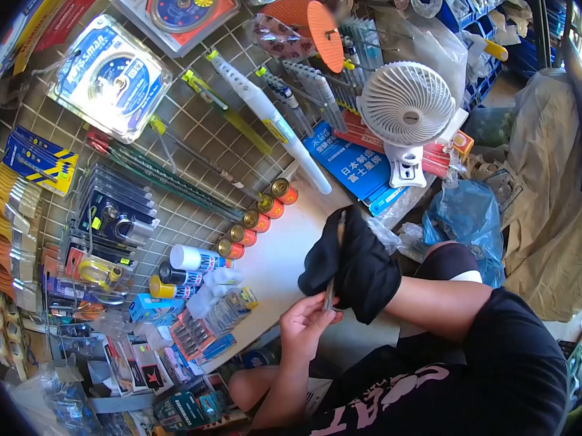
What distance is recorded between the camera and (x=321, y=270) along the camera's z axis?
0.33 meters

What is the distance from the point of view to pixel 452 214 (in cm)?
54.0

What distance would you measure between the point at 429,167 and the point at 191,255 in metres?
0.62

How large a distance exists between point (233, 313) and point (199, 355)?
10.19 inches

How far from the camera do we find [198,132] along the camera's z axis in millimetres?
410

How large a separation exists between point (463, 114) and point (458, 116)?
0.03m

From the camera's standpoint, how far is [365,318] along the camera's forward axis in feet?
1.04

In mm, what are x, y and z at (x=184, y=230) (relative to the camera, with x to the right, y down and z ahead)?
(-297, 36, 574)

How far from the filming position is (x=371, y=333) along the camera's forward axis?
78.7cm

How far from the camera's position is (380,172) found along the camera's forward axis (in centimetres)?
50.9

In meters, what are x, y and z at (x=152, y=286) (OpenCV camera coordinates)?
(-0.392, 0.196, 0.525)

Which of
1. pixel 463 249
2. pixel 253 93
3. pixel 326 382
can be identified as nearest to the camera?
pixel 253 93

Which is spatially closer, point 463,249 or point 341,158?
point 463,249

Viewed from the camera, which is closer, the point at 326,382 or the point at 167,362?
the point at 326,382

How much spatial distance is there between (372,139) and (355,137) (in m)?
0.05

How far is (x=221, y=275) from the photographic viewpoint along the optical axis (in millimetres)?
574

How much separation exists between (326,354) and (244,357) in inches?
13.80

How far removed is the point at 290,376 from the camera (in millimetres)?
332

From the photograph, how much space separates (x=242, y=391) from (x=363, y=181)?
58.0cm

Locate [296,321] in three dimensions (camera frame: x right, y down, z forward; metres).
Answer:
(0.008, 0.175, 0.353)

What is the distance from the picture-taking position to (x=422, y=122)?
32.2cm

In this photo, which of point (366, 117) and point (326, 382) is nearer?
point (366, 117)

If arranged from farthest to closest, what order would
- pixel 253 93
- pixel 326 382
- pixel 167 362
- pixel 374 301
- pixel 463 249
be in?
1. pixel 167 362
2. pixel 326 382
3. pixel 463 249
4. pixel 374 301
5. pixel 253 93
